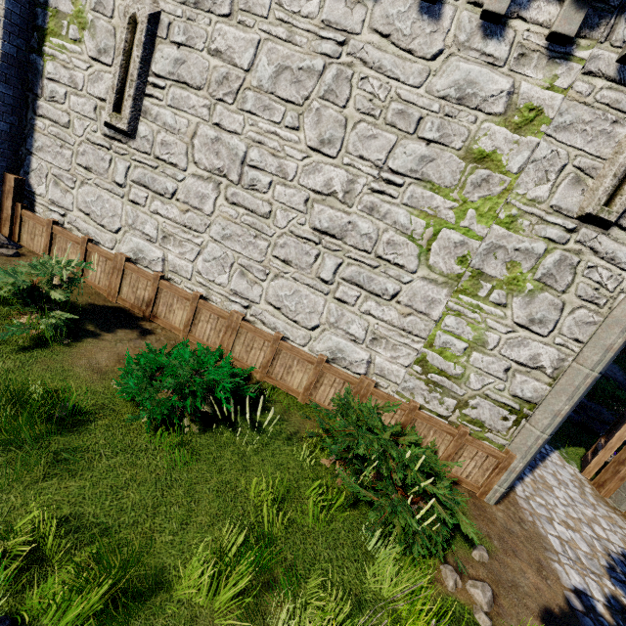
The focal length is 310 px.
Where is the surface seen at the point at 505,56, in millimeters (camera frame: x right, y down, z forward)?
(2910, -3887, 4738)

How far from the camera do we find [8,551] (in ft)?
9.12

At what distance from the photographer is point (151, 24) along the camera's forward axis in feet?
19.2

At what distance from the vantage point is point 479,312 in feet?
18.3

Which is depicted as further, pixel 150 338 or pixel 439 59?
pixel 150 338

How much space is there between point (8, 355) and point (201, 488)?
3.63 meters

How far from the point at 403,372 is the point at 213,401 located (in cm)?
359

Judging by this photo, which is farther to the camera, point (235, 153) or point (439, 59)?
point (235, 153)

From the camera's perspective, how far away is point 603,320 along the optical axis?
5137 mm

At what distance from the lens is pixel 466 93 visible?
16.3 feet

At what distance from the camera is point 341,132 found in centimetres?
552

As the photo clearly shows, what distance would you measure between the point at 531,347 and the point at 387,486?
349 cm

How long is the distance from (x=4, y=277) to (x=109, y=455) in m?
3.73

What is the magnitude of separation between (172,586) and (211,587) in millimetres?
378

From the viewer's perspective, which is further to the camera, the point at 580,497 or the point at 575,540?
the point at 580,497

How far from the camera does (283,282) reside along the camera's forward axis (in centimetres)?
640

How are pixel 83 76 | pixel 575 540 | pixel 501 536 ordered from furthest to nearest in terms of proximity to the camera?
pixel 83 76
pixel 575 540
pixel 501 536

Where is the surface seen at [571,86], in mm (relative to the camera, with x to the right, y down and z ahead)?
(3858, -3377, 4668)

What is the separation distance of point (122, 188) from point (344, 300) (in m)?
5.43

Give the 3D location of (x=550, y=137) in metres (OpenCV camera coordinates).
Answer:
(3.63, -2.69, 4.79)

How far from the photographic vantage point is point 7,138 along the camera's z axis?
6977 millimetres

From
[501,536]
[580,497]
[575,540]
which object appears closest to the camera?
[501,536]

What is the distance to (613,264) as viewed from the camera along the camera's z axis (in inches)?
195
